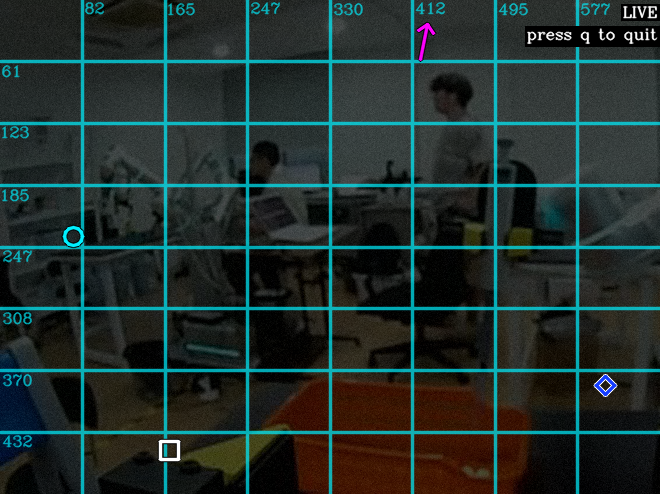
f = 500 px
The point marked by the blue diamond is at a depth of two hundred eight centimetres.
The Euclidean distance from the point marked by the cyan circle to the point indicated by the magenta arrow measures four hundred nineteen centimetres.
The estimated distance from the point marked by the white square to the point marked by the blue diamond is two hundred ten centimetres.
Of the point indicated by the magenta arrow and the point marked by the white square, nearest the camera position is the point marked by the white square.
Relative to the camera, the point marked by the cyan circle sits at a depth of four hundred sixty-six centimetres.
